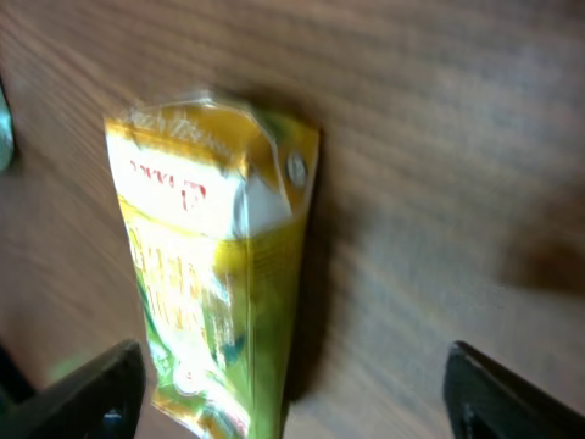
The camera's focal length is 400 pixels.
Prompt: Do the fingers need to come up or go down in the wrist cam's view to aim at the packet @ (213, 157)?
Response: up

Prompt: Do you need to move left to be aligned with the packet @ (213, 157)? Return a boolean.
Response: true

Prompt: Tell me the distance from the viewpoint to the packet @ (213, 157). (Unit: centimeters)
Response: 10.0cm

